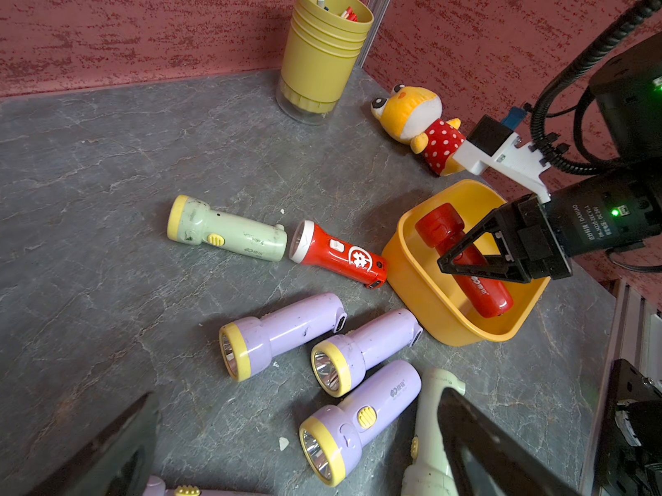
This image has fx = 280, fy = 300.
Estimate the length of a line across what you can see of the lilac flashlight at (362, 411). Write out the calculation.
Actual size ~ 12.0 cm
Edges: (310, 464), (409, 364)
Apparent size = sqrt((409 - 310)**2 + (464 - 364)**2) = 141 px
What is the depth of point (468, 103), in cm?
60.6
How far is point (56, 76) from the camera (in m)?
0.373
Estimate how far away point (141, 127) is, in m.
0.373
